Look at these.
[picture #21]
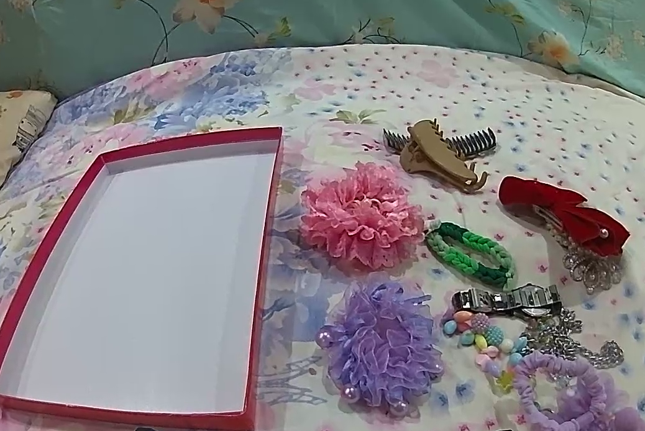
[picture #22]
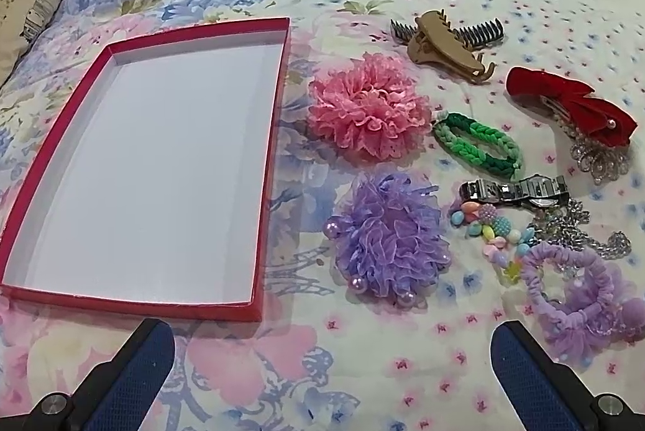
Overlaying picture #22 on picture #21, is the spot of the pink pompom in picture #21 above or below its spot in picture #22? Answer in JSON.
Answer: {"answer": "below"}
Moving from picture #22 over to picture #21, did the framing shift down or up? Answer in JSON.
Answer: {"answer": "up"}
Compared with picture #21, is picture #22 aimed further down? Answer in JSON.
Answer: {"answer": "yes"}
